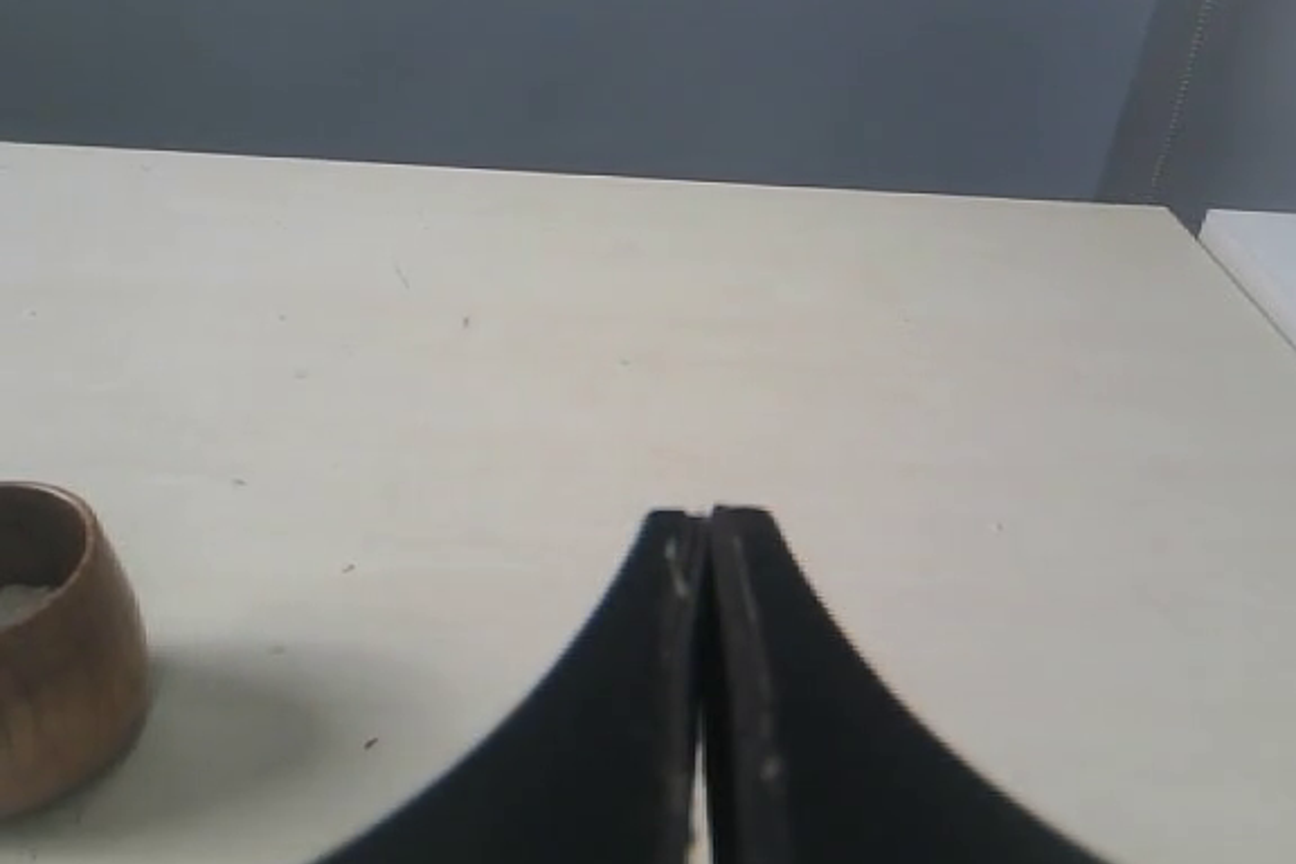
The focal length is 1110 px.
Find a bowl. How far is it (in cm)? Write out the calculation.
Location: (73, 646)
Endpoints: (74, 496), (74, 788)
Size in the image = 788 - 496 = 292 px
Real size ≈ 8.2 cm
Depth = focal length × real size / size in the image = 1110 × 8.2 / 292 = 31.2 cm
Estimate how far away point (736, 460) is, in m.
0.485
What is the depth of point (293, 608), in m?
0.396
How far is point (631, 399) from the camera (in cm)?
51.5
